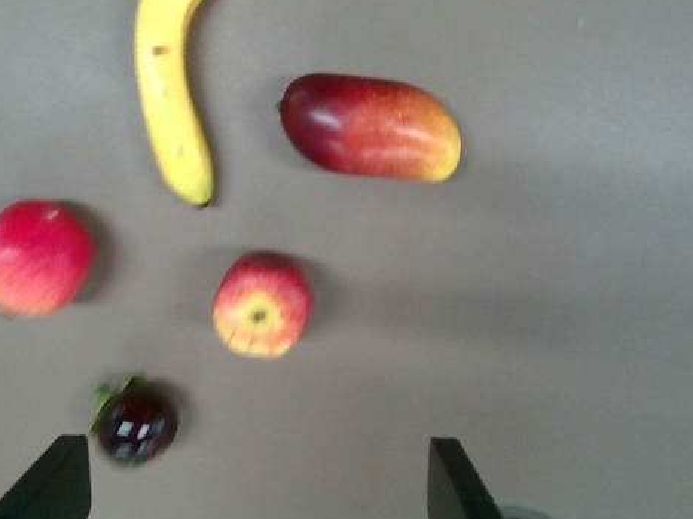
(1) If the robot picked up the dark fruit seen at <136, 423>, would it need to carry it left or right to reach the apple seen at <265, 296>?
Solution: Right.
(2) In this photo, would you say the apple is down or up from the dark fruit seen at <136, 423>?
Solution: Up.
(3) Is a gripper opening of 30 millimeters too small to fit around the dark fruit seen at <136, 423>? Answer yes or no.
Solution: Yes.
